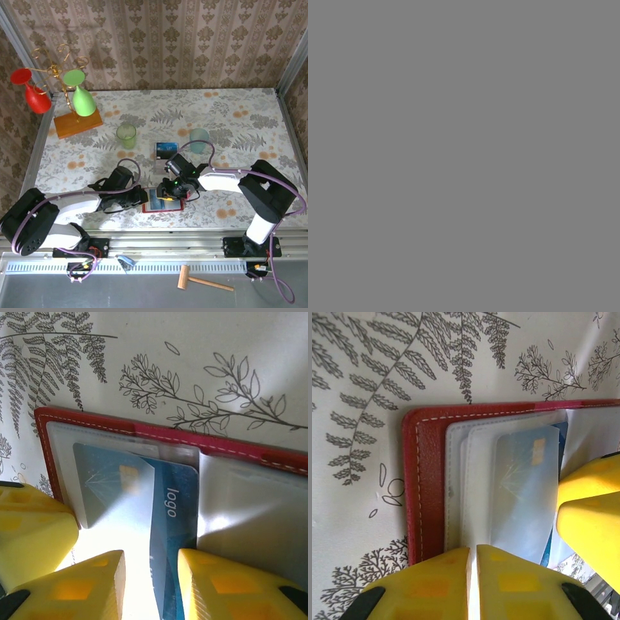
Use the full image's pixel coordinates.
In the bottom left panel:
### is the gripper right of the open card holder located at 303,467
No

